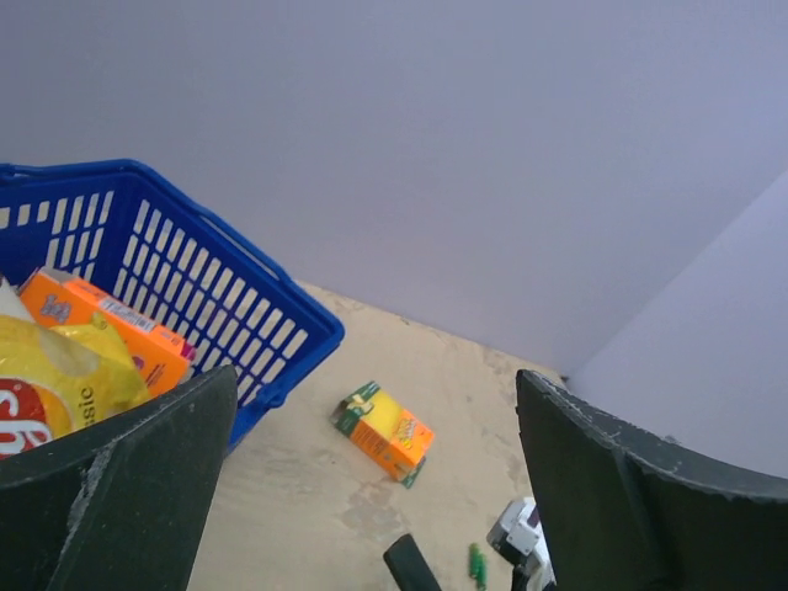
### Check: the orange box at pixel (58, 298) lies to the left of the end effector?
yes

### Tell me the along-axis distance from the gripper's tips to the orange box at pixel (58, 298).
200 mm

